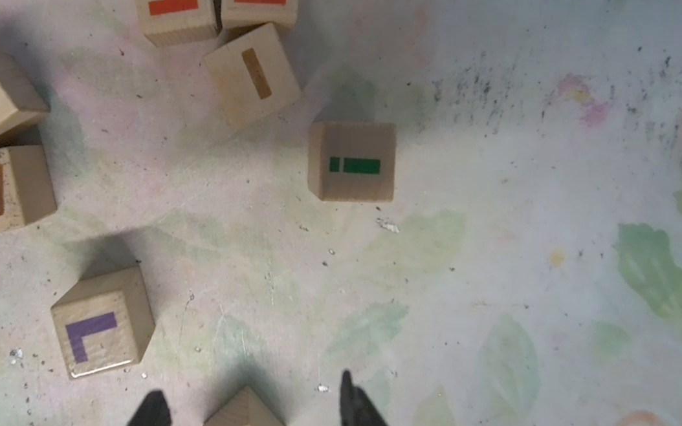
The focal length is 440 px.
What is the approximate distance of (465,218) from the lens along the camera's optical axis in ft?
0.736

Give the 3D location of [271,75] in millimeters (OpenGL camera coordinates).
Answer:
(-27, 49, -162)

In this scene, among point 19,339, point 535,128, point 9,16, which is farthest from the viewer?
point 535,128

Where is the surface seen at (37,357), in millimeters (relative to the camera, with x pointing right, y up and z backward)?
(-141, -64, -187)

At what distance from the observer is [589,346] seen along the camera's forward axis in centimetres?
25.1

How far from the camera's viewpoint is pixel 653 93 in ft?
0.772

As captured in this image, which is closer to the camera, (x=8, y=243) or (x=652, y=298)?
(x=8, y=243)

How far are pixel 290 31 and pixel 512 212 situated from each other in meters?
0.130

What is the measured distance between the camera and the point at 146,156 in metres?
0.183

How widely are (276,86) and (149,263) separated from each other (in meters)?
0.097

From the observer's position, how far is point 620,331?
254mm

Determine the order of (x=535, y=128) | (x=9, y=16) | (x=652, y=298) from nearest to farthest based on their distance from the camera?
(x=9, y=16), (x=535, y=128), (x=652, y=298)

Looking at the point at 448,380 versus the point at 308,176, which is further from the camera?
the point at 448,380

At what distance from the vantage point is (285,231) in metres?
0.205

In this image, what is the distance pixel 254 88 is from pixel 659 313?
22.2 cm

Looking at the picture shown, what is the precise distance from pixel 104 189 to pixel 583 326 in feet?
0.773

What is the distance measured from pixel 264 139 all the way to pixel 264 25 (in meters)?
0.052

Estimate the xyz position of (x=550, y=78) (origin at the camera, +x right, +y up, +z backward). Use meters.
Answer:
(0.094, 0.060, -0.222)

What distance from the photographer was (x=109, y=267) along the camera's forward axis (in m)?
0.188

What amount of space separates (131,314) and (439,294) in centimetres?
14.2

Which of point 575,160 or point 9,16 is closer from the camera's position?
point 9,16

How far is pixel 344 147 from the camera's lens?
17.4 cm

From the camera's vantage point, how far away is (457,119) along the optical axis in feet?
0.705
